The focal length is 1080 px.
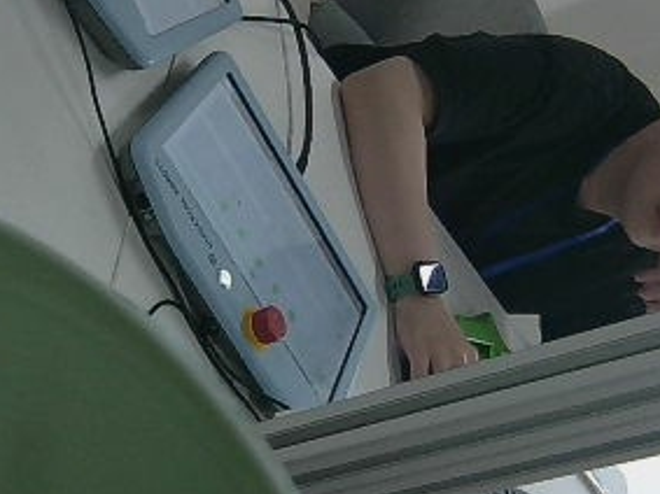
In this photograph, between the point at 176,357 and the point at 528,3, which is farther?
the point at 528,3

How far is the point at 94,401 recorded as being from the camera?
0.210 m

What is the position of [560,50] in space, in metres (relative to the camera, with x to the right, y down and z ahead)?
(0.285, -0.244, 1.345)

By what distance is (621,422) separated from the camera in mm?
457

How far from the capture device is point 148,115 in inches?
34.31

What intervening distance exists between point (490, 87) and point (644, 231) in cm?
26.2

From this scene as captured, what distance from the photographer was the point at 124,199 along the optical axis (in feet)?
2.659

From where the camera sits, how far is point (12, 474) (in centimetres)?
21.6

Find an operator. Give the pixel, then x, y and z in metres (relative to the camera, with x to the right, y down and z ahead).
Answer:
(591, 178), at (0.336, -0.089, 1.405)

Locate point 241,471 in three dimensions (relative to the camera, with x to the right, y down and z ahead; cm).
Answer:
(-1.6, 4.1, 20.0)

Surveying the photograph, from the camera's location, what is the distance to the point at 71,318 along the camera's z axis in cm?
20.6

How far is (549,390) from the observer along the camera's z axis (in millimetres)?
455

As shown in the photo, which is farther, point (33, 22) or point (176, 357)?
point (33, 22)

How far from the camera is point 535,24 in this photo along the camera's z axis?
69.83 inches

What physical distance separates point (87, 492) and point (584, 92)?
1.209 metres

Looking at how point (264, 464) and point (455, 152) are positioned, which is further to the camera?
point (455, 152)

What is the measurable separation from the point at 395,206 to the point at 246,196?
318 mm

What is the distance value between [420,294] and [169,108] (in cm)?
43.0
